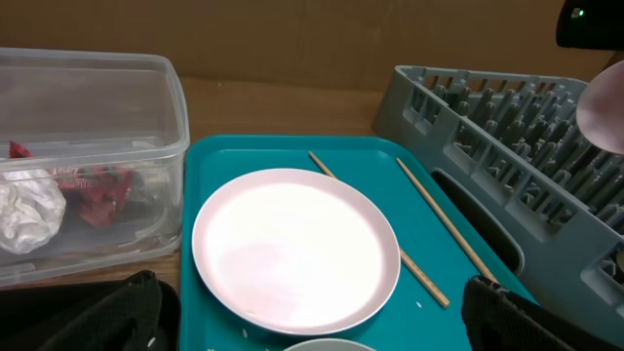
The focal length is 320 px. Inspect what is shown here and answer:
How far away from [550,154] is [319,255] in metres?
0.380

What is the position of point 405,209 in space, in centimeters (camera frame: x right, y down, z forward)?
(10.9, 3.9, 37.4)

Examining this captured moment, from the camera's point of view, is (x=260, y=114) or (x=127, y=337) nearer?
(x=127, y=337)

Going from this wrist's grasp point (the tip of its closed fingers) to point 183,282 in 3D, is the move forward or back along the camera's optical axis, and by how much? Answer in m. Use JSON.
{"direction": "forward", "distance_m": 0.142}

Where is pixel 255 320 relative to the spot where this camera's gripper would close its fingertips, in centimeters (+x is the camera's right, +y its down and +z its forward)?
(-3.9, 6.7, 12.7)

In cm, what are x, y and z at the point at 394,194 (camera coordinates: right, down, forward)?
(10.1, 2.2, 39.3)

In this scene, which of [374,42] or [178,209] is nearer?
[178,209]

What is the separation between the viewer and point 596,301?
258 millimetres

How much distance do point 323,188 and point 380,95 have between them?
0.374m

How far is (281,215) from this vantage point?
32.1 cm

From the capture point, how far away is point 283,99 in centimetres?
54.7

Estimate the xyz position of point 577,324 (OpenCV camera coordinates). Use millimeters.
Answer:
(228, 127, 269)

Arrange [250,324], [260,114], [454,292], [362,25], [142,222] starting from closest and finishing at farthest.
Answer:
1. [250,324]
2. [142,222]
3. [454,292]
4. [260,114]
5. [362,25]

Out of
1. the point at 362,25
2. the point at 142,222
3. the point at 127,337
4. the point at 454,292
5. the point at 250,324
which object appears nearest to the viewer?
the point at 127,337

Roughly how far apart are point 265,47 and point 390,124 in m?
0.257

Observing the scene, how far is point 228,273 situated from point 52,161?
14.3 centimetres

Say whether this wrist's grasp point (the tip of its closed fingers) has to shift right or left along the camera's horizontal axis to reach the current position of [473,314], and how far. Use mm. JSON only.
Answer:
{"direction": "right", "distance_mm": 47}

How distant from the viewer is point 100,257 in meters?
0.250

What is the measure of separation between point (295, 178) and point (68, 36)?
429mm

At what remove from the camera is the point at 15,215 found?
0.727 feet

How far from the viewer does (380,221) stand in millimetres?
318

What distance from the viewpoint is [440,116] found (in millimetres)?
401

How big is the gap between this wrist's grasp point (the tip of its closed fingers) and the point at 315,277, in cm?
18.5

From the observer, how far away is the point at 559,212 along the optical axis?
28.6 cm

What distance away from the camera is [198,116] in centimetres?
45.5

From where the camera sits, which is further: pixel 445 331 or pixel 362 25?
pixel 362 25

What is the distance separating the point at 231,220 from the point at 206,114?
22.3 centimetres
